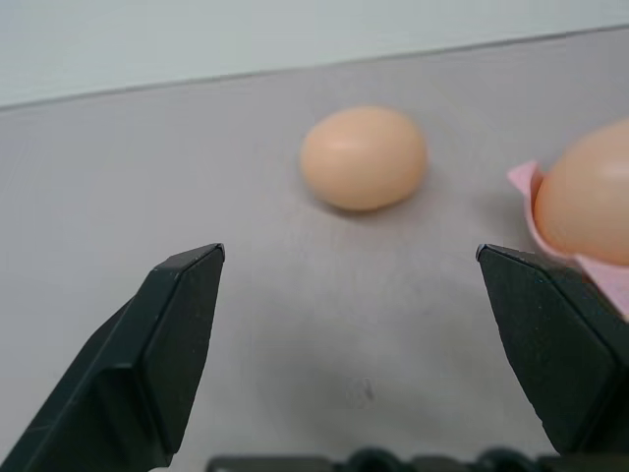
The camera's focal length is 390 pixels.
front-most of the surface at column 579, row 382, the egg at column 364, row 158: the surface at column 579, row 382
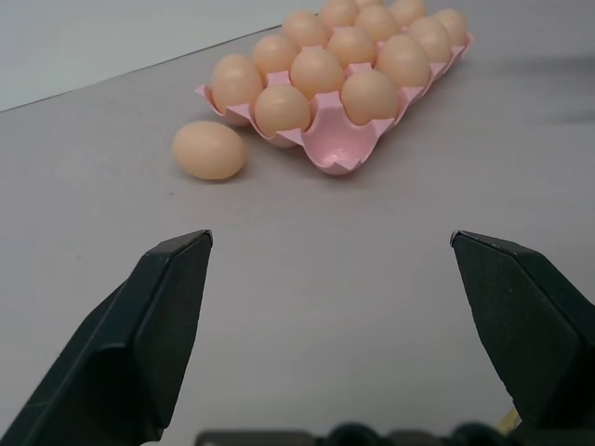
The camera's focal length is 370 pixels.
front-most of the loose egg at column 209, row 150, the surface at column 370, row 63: the loose egg at column 209, row 150
